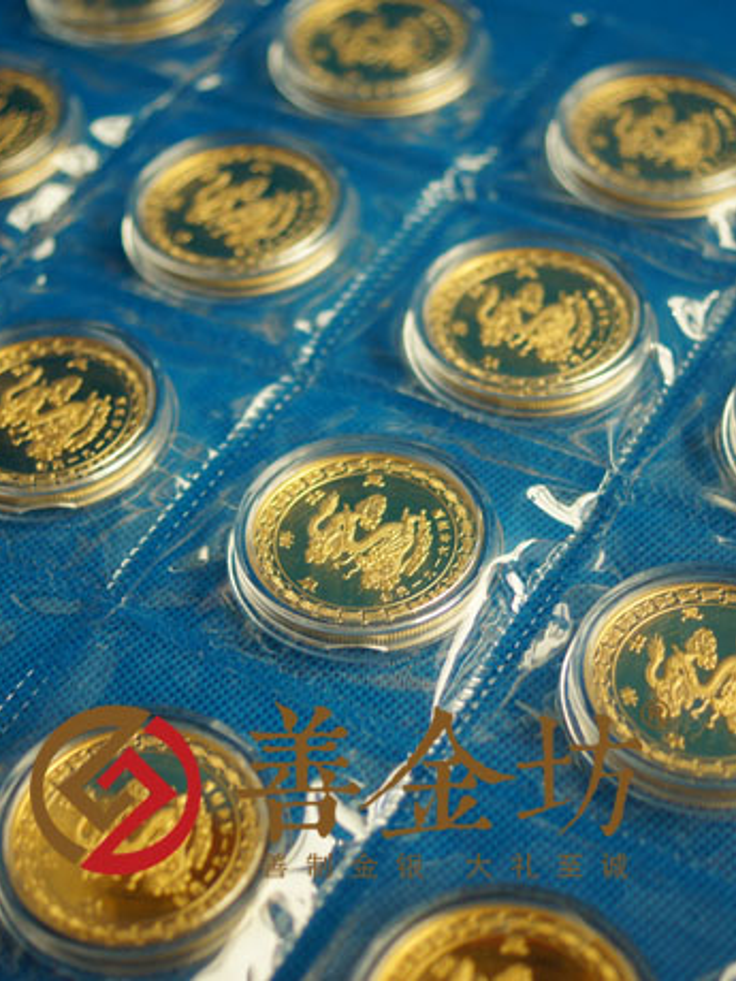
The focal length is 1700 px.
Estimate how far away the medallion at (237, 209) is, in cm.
35.0
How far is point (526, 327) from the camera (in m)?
0.320
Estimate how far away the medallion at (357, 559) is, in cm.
28.5
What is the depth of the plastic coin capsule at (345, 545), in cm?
28.5
